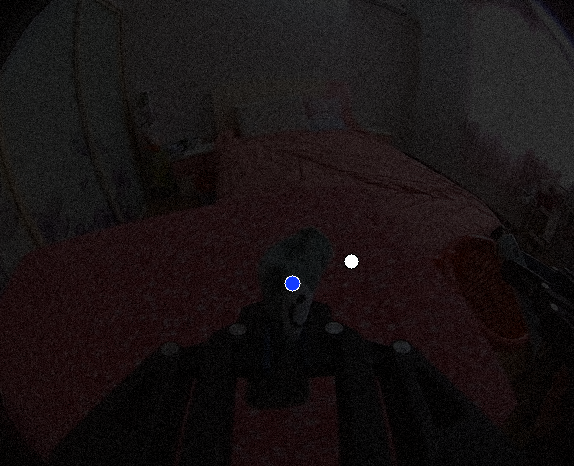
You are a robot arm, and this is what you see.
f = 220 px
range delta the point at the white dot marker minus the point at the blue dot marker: 23 cm
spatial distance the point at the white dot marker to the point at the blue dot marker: 25 cm
